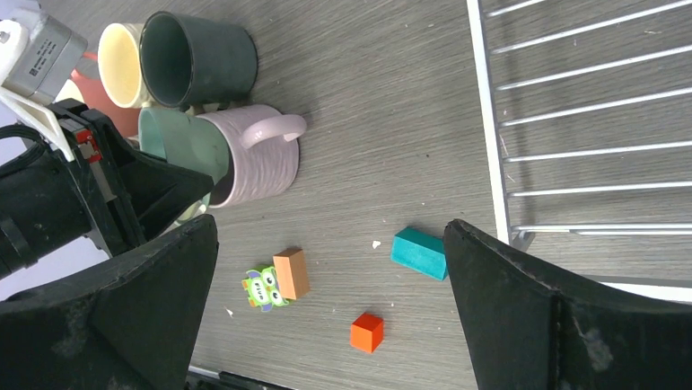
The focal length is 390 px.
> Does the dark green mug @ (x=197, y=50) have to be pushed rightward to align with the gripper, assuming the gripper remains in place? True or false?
true
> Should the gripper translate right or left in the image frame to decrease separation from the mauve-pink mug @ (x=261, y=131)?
left
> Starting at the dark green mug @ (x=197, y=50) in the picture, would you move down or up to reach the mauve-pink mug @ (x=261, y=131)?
down
